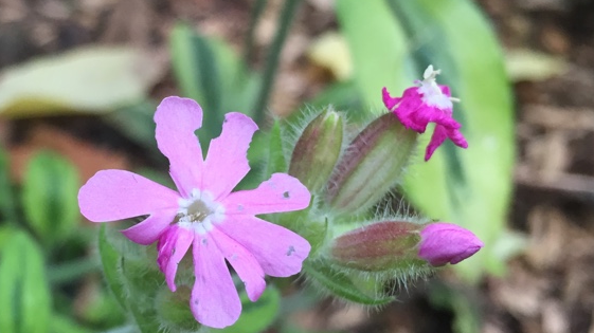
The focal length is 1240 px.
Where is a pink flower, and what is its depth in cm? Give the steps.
Position in the image: (204, 213)
Opposite edges: (156, 139), (283, 276)
Span in pixels = √((283 − 156)² + (276 − 139)²) = 187 px
Physical span ≈ 1.8 cm
Depth = focal length × physical span / span in pixels = 1240 × 1.8 / 187 = 11.9 cm
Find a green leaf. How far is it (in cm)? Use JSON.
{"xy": [446, 43], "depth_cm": 19.2}
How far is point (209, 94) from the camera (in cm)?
22.9
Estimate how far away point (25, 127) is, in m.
0.246
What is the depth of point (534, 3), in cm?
27.4
